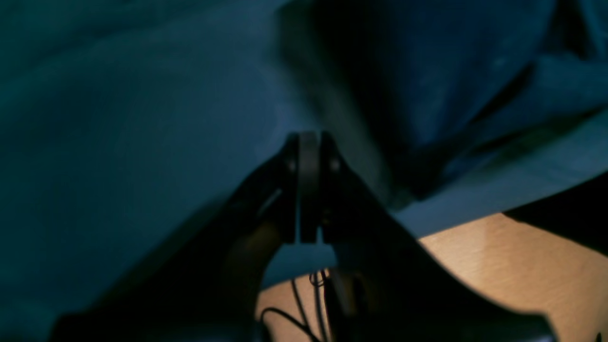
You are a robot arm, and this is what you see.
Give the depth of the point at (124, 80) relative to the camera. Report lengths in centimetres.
13.3 cm
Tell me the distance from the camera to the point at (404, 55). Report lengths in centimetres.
14.0 cm
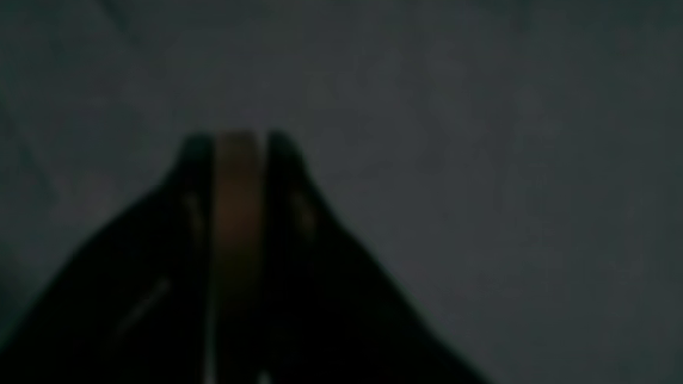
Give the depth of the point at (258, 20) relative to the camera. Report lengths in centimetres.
16.2 cm
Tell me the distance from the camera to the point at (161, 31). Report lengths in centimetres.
16.1 cm
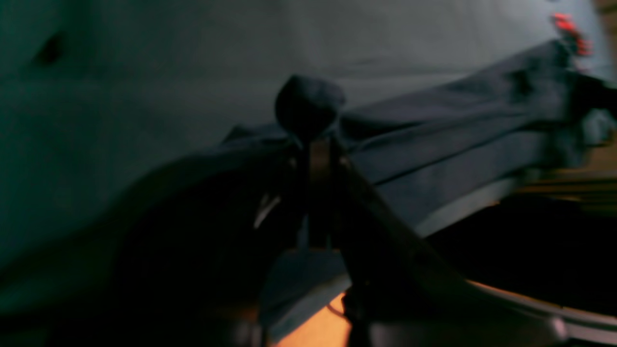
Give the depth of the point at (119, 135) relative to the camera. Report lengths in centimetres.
14.7 cm
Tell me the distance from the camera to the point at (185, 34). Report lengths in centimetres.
16.6 cm
